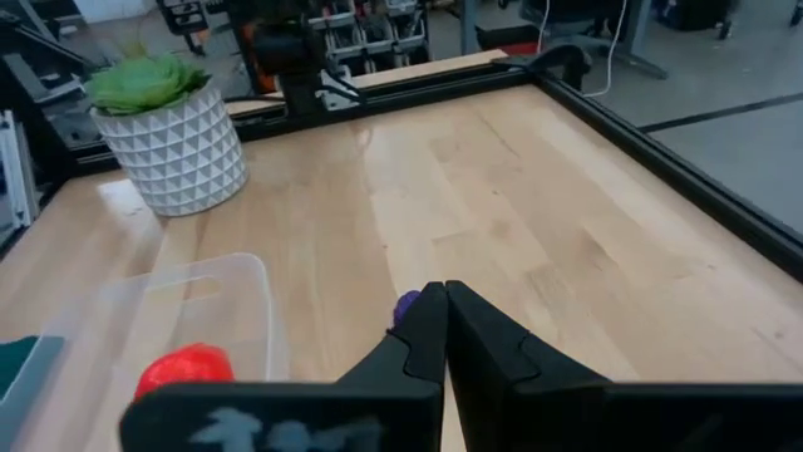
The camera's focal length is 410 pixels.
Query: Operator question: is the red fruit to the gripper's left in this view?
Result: yep
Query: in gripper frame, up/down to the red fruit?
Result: down by 4.5 inches
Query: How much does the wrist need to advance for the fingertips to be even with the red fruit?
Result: 4.4 inches
